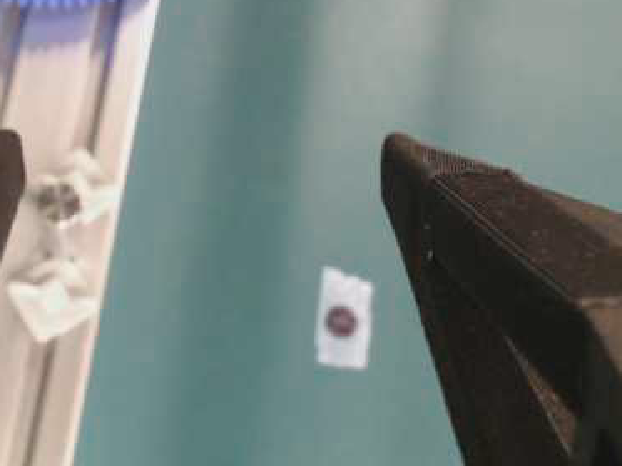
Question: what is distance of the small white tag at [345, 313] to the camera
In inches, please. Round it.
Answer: 14in

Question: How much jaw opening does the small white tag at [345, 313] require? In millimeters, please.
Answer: 17mm

